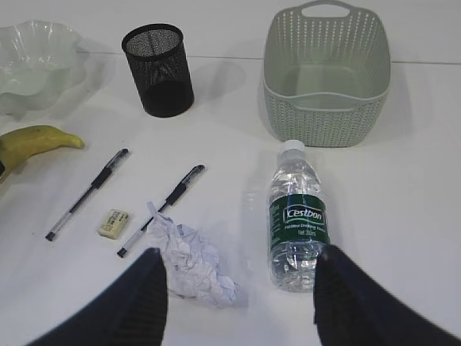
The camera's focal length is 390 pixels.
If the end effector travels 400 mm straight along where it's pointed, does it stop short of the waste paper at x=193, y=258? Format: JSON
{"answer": false}
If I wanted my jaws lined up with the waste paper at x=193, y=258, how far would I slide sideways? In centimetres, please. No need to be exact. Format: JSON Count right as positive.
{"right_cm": -4}
